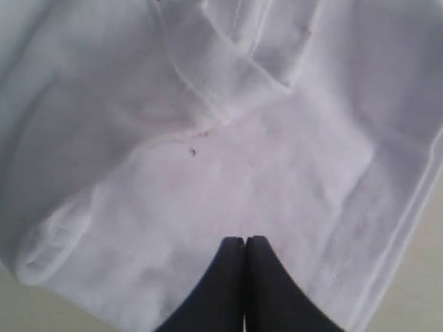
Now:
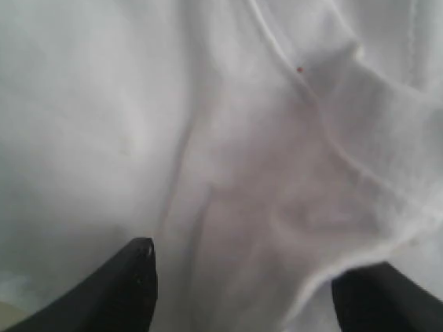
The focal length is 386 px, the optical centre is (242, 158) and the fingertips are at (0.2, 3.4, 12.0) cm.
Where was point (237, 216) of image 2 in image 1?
[74, 101]
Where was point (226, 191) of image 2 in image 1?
[68, 80]
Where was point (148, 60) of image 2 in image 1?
out of view
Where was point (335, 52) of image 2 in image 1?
out of view
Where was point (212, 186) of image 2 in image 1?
[56, 74]
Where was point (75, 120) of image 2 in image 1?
out of view
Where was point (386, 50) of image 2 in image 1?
[221, 8]
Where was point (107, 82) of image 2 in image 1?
out of view
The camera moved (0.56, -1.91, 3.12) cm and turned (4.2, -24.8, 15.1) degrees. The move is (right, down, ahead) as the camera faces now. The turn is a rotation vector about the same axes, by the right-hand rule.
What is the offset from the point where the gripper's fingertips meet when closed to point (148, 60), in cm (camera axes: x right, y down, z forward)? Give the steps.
Match in image 1: out of view, so can't triangulate
Estimated depth ≈ 14.0 cm
Right of the camera = (x − centre x) × depth / focal length = (148 − 242) × 14.0 / 386 = -3.4 cm
Down from the camera = (y − centre y) × depth / focal length = (60 − 158) × 14.0 / 386 = -3.6 cm
Offset = (right, down, depth) − fingertips = (-3.4, -3.6, 14.0) − (0.2, 3.4, 12.0) = (-3.6, -7.0, 2.0) cm
Would closing now pinch that exact spot? no
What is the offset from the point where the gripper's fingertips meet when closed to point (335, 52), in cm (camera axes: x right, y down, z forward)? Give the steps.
Match in image 1: out of view, so can't triangulate
Estimated depth ≈ 13.0 cm
Right of the camera = (x − centre x) × depth / focal length = (335 − 242) × 13.0 / 386 = 3.1 cm
Down from the camera = (y − centre y) × depth / focal length = (52 − 158) × 13.0 / 386 = -3.6 cm
Offset = (right, down, depth) − fingertips = (3.1, -3.6, 13.0) − (0.2, 3.4, 12.0) = (2.9, -7.0, 1.0) cm
Would closing now pinch that exact spot? no
